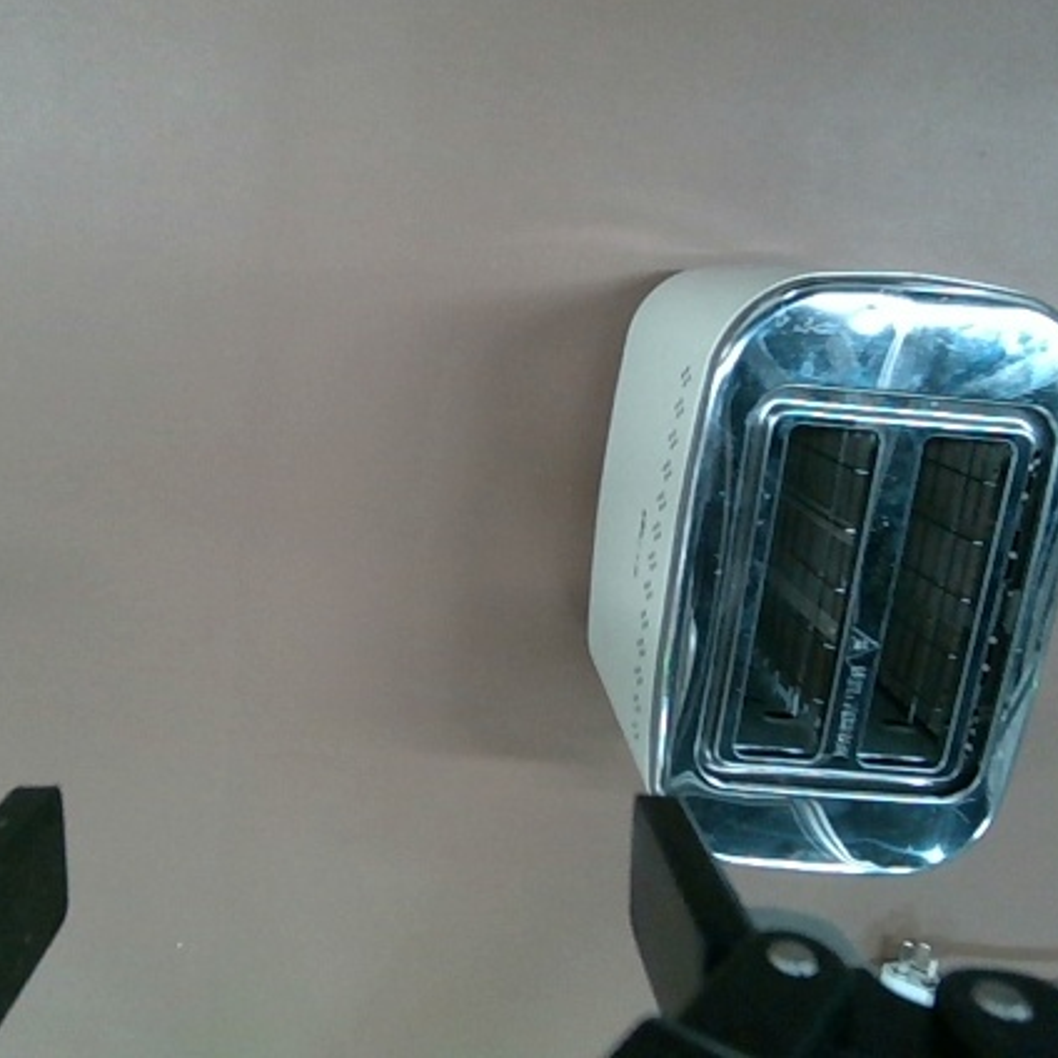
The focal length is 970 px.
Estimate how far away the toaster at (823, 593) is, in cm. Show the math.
True span ≈ 24.2 cm
Edge pixels: (782, 865), (873, 275)
Span in pixels = √((873 - 782)² + (865 - 275)²) = 597 px
Distance = focal length · true span / span in pixels = 970 · 24.2 / 597 = 39.3 cm
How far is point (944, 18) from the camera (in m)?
0.497
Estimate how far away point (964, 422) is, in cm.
35.7
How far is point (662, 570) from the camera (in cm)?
39.3
